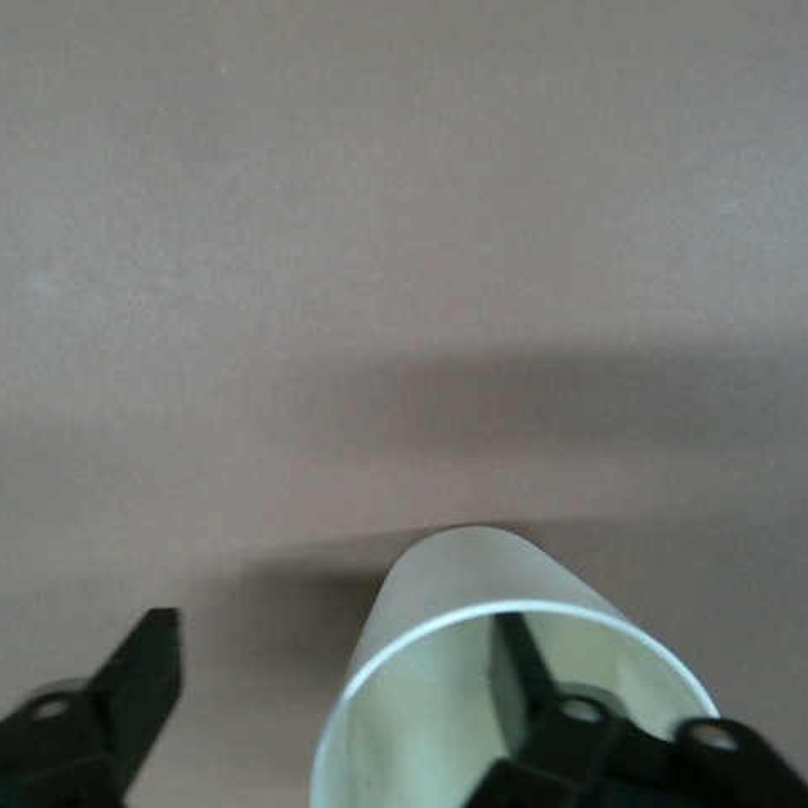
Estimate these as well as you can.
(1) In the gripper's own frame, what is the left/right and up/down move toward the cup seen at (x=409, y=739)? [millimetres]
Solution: Right 20 millimetres; down 28 millimetres.
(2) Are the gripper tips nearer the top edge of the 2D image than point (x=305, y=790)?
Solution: Yes.
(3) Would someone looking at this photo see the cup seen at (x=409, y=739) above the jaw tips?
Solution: No.
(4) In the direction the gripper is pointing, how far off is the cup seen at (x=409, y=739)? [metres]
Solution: 0.010 metres.
